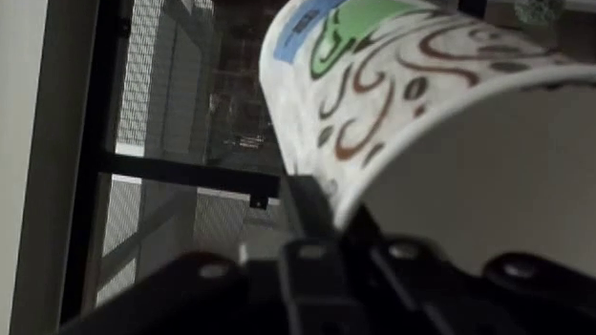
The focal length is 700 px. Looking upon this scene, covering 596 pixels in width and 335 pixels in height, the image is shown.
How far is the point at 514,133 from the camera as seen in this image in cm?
20.6

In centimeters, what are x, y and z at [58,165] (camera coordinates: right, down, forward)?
(-38.4, -0.3, 108.3)

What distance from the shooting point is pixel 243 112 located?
128.6cm

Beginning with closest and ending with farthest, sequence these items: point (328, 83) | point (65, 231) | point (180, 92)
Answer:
point (328, 83)
point (65, 231)
point (180, 92)

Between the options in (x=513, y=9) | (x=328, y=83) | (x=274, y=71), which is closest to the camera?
(x=328, y=83)

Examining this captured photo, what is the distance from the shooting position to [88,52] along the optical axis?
3.753 feet

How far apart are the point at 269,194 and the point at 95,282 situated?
0.36 meters

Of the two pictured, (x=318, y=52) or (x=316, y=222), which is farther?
(x=318, y=52)

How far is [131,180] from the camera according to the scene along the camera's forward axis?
1.30m

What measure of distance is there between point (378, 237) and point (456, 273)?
0.02 m

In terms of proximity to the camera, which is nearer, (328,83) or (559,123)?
(328,83)

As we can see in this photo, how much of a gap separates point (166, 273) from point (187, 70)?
118.3 cm

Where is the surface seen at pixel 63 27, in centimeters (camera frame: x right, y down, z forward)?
(-35.8, -21.6, 102.7)

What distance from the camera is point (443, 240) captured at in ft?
0.71

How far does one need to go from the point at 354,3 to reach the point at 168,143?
1.11 metres

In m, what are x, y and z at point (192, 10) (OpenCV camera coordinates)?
(-0.193, -0.288, 1.258)

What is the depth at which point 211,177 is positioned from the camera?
1.27 m

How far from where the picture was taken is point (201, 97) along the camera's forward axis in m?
1.28

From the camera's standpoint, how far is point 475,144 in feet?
0.70

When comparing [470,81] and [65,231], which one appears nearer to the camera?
[470,81]

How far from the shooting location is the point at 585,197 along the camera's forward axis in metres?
0.20

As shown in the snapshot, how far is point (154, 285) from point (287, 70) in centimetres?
10.4
